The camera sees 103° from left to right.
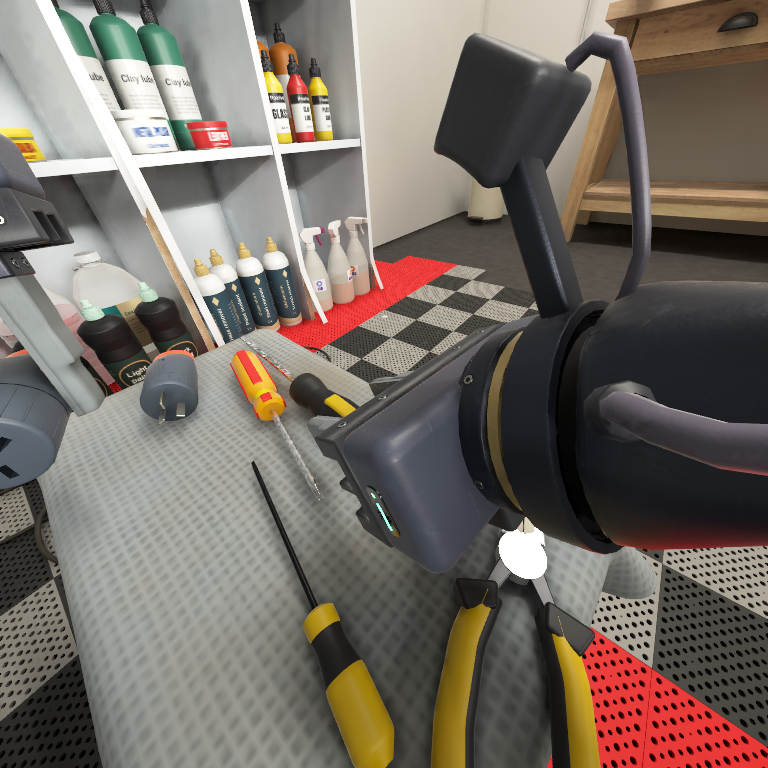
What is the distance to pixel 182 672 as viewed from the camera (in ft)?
0.463

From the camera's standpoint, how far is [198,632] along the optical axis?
0.153 metres

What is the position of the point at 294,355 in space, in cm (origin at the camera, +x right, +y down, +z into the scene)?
(-10.1, -3.2, 34.4)

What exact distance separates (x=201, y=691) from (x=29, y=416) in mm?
147

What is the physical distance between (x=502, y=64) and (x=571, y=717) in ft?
0.674

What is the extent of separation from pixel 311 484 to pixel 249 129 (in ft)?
3.422

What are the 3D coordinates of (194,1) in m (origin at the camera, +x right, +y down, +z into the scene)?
(-0.454, -0.916, 0.729)

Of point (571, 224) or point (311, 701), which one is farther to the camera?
point (571, 224)

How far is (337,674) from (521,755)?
7.7 centimetres

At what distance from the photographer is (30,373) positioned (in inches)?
6.25

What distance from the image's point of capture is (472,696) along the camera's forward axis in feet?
0.399

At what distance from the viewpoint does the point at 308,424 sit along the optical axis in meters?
0.198

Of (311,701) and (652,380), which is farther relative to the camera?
(311,701)

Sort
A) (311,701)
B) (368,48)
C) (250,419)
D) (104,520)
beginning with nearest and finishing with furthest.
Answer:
(311,701) → (104,520) → (250,419) → (368,48)

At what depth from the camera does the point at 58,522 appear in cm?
20.6

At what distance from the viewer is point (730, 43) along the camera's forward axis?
1107 millimetres

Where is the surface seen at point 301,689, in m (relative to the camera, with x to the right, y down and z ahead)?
(-0.037, 0.135, 0.135)

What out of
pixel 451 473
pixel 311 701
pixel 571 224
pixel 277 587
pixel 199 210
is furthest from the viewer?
pixel 571 224

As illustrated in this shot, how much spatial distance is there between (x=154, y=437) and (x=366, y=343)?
2.547 ft

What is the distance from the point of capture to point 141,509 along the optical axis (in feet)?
0.678

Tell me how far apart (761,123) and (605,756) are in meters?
2.557

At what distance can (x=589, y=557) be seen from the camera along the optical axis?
0.171 metres

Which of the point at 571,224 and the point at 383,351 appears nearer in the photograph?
the point at 383,351
